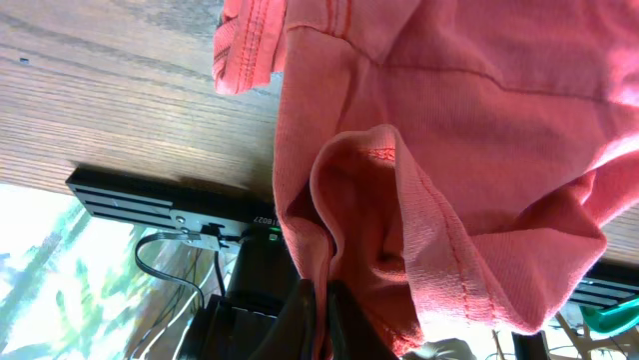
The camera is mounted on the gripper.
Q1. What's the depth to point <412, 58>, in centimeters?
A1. 17.9cm

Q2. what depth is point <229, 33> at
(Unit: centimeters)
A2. 17.3cm

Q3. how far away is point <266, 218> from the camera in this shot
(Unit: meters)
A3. 0.301m

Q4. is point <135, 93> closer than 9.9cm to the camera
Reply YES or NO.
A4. NO

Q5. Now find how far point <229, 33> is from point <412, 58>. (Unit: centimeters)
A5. 10.1cm

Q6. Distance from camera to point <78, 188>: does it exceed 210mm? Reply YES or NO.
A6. YES

